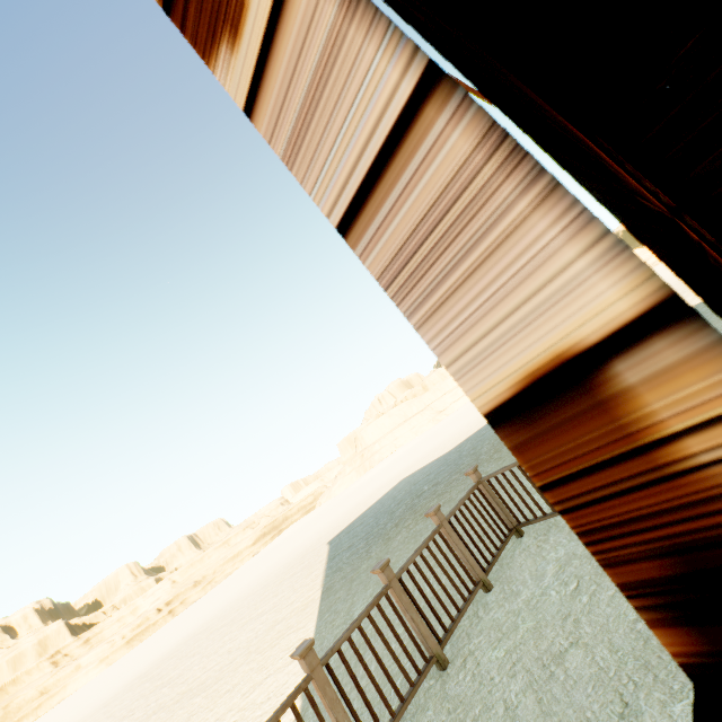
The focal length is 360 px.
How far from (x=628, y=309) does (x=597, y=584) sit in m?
3.75

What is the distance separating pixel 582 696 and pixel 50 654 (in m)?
105

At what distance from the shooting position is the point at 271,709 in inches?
194

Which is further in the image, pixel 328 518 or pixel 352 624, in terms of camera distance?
pixel 328 518

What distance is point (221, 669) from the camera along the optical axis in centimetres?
873

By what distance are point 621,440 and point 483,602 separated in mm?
4500

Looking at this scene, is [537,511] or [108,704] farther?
[108,704]

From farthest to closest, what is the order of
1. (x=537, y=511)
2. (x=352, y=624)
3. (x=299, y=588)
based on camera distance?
(x=299, y=588)
(x=537, y=511)
(x=352, y=624)

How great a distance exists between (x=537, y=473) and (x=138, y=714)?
51.1ft

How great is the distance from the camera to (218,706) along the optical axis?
643 centimetres

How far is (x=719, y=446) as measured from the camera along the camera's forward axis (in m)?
0.27

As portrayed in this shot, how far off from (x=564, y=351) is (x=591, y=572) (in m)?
3.89

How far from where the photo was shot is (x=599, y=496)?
34 cm

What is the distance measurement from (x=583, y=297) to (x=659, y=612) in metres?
0.30

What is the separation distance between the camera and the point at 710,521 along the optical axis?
0.94ft

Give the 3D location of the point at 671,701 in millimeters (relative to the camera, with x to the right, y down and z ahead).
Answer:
(1616, 1768, 1877)

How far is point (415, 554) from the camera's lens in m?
3.81

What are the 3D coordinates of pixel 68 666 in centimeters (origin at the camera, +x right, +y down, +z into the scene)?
(-5317, 5542, 6556)

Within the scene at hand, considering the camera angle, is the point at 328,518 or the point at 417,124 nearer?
the point at 417,124

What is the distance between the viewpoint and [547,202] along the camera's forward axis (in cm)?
30

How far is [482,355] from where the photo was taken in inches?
14.9

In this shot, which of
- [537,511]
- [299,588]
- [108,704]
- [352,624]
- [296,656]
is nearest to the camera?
[296,656]

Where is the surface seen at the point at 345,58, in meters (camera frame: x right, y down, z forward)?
(-0.02, -0.33, 0.39)
